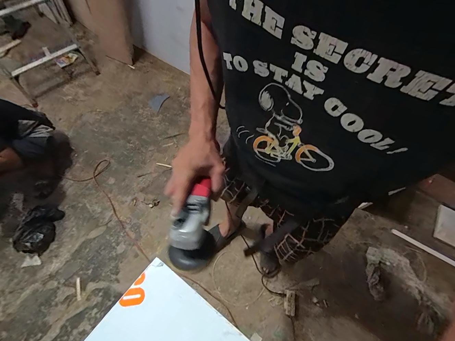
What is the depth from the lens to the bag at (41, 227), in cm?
126.5
